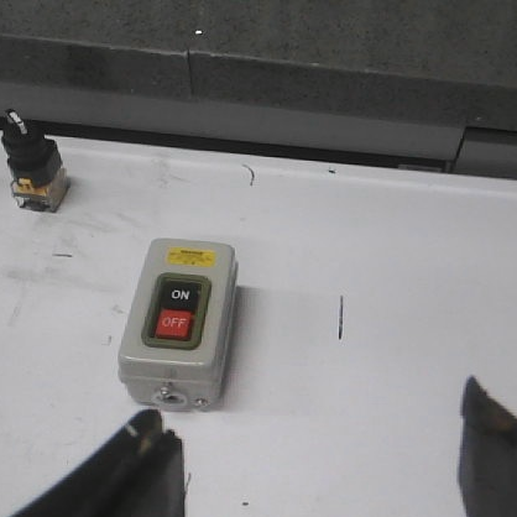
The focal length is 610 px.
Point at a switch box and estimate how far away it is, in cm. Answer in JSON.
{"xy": [176, 339], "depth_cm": 34.4}
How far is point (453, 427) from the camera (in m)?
0.381
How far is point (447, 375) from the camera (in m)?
0.405
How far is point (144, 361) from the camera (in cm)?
33.9
